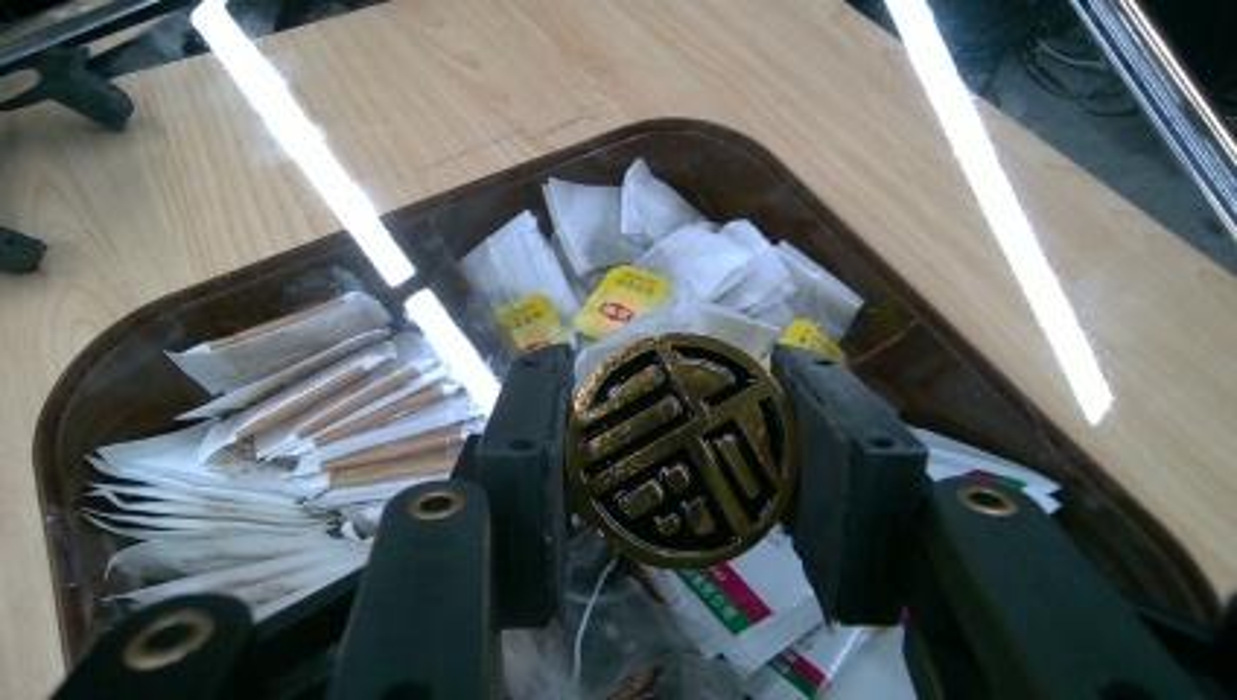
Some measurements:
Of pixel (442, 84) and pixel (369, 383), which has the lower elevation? pixel (442, 84)
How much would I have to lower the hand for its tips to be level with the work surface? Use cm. 13.1 centimeters
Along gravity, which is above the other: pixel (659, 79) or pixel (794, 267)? pixel (794, 267)
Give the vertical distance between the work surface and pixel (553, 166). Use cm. 5.8 centimeters
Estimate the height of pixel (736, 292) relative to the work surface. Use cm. 4.8 centimeters
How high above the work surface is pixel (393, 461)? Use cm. 4.4 centimeters
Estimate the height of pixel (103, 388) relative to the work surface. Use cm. 5.7 centimeters
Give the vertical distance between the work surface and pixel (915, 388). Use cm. 3.6 centimeters
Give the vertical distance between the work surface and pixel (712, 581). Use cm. 3.9 centimeters
